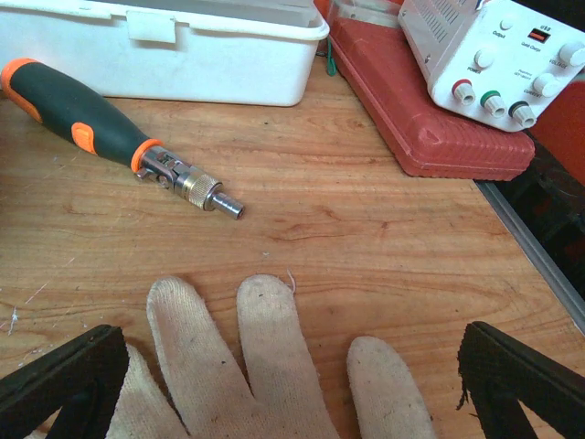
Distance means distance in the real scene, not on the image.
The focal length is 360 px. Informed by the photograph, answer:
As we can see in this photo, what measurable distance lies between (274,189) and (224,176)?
0.119 feet

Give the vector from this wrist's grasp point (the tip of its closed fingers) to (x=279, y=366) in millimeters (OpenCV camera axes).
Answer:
(-6, 34, 64)

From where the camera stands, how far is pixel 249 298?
0.182 metres

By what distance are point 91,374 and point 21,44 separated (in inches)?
10.21

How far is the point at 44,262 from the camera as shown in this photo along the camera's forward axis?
0.595ft

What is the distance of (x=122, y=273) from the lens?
0.185m

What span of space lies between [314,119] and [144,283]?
0.688 ft

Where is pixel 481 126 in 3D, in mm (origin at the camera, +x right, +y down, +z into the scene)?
(154, -73, 284)

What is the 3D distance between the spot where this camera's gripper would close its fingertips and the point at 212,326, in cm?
8.6

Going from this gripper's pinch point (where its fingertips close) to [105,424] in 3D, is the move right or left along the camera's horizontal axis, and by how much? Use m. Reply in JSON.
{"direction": "left", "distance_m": 0.046}

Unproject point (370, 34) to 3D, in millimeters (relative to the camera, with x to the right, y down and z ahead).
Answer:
(87, -195, 376)

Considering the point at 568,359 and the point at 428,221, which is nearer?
the point at 568,359

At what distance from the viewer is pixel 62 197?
21.1 centimetres

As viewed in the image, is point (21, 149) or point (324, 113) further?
point (324, 113)

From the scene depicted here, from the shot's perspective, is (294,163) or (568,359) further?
(294,163)

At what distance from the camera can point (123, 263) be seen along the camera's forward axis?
0.620 ft

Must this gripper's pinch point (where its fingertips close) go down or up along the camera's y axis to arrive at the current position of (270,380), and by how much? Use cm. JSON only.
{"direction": "down", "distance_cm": 3.8}

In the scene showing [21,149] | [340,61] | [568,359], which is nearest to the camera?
[568,359]

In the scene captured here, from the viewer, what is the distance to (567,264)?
27.2 centimetres

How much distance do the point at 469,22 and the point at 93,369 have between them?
0.943 feet

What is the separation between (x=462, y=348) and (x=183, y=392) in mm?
111

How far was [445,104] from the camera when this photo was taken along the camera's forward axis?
0.901 ft

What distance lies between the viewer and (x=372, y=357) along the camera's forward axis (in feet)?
0.561

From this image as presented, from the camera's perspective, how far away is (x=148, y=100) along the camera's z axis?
0.293 metres

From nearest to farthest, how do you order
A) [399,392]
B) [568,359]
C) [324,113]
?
[399,392], [568,359], [324,113]

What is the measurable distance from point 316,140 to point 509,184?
0.599ft

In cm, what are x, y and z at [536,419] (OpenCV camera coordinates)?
(12.1, 9.9, 17.3)
